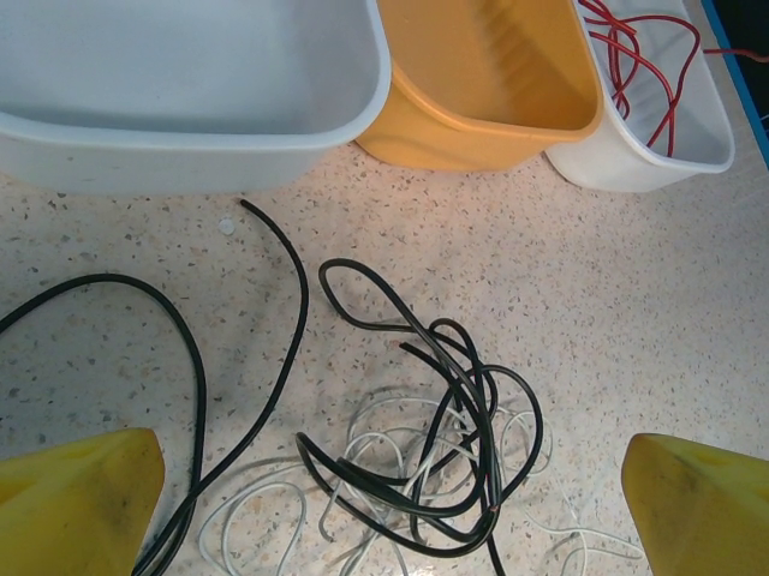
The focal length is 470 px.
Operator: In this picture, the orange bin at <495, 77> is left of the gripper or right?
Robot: right
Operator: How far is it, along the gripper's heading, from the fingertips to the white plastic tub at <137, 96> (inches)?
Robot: 5.9 in
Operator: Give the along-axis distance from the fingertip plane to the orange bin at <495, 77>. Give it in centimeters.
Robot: 29.4 cm
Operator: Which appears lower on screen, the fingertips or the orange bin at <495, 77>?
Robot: the fingertips
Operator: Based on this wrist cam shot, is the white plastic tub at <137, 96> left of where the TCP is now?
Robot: yes
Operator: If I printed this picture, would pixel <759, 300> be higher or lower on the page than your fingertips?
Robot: higher
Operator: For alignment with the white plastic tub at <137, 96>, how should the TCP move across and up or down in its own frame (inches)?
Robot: left by 4.4 in / up by 2.2 in
